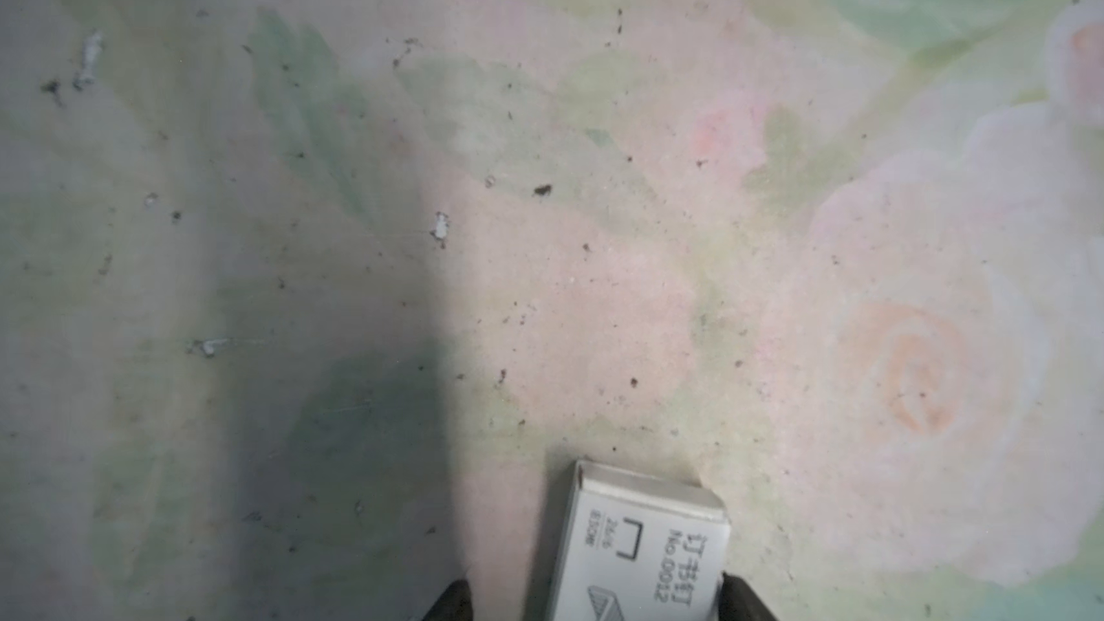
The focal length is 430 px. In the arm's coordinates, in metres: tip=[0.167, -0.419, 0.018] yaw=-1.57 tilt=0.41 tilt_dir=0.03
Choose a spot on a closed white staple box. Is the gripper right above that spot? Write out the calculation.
Closed white staple box: at (634, 581)
Spot straight below the gripper: (589, 598)
Gap right in the image ≈ 0.009 m
Gap up in the image ≈ 0.010 m
Image right, in the arm's axes = (cos(yaw), sin(yaw)) = (cos(-1.57), sin(-1.57)) = (0.001, -1.000)
Image up, in the arm's axes = (-sin(yaw), cos(yaw)) = (1.000, 0.001)
Move = gap right × image right + gap up × image up = 0.009 × (0.001, -1.000) + 0.010 × (1.000, 0.001) = (0.010, -0.009) m
Target = tip + move = (0.167, -0.419) + (0.010, -0.009) = (0.177, -0.428) m
Distance to move = √(0.010² + (-0.009)²) = 0.013 m
Lined up (within 0.02 m)? 0.013 < 0.02, so yes
